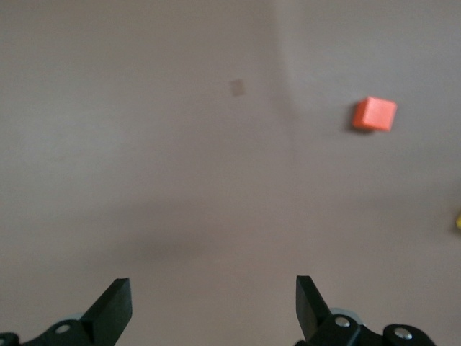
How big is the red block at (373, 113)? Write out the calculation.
Physical size ≈ 6.5 cm
Opposite edges: (356, 110), (393, 118)
Size in pixels = √((393 - 356)² + (118 - 110)²) = 38 px
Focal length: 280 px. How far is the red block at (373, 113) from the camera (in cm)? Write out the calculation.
Distance from the camera = focal length × physical size / size in pixels = 280 × 6.5 / 38 = 47.9 cm
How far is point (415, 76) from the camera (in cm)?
52.8
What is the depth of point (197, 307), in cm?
60.1
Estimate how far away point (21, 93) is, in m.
0.552
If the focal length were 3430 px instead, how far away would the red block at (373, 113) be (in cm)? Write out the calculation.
Distance from the camera = focal length × physical size / size in pixels = 3430 × 6.5 / 38 = 586.7 cm
